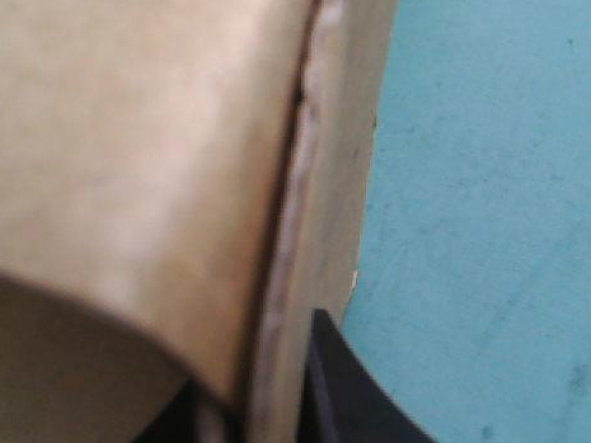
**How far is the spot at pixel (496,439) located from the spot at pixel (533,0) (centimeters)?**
19.4 centimeters

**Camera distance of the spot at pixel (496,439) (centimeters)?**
21.6 centimeters

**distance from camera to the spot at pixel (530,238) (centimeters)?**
24.4 centimeters

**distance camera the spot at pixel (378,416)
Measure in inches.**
3.3 inches

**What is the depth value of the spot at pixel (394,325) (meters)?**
0.232 meters

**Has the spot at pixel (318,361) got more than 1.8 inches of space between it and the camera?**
yes

